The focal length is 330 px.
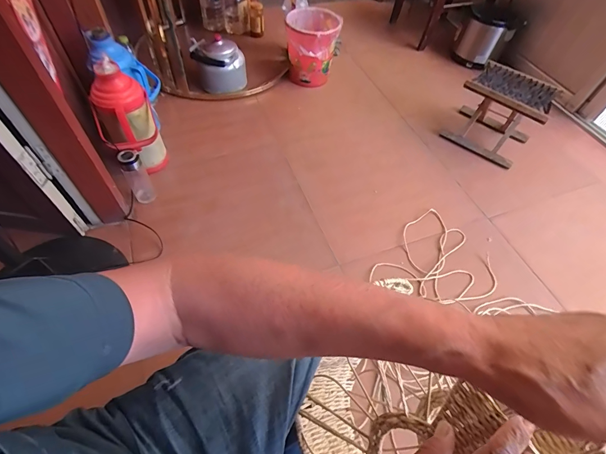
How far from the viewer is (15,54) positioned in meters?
0.603

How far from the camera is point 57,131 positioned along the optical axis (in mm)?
759

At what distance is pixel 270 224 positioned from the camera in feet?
3.810

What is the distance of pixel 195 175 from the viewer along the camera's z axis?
3.905ft

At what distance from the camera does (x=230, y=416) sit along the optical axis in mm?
402

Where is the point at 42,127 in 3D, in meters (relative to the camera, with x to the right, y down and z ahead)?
(-0.599, -0.230, 0.755)

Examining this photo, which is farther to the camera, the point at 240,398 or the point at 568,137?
the point at 568,137

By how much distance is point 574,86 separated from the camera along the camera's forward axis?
1476 mm

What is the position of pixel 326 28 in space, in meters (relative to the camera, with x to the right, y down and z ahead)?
(0.108, -0.899, 1.482)

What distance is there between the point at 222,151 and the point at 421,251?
0.805m

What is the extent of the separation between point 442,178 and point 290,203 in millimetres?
586

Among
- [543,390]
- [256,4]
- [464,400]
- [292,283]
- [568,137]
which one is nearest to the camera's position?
[543,390]

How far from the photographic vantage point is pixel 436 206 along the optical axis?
1.172 meters

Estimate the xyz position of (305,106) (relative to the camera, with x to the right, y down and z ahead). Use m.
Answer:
(0.011, -0.515, 1.405)

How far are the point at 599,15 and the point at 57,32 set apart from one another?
1.983 meters

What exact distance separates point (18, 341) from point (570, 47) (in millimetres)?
2009

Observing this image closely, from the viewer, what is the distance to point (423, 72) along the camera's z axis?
1.791 m

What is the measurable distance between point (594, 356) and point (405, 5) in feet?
7.396

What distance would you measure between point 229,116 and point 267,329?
122.5cm

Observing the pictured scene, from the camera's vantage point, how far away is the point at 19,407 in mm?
199

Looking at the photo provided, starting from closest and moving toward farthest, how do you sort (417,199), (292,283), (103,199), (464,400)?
1. (292,283)
2. (464,400)
3. (103,199)
4. (417,199)

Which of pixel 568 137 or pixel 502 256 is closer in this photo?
pixel 502 256

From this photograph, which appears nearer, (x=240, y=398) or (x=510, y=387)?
(x=510, y=387)
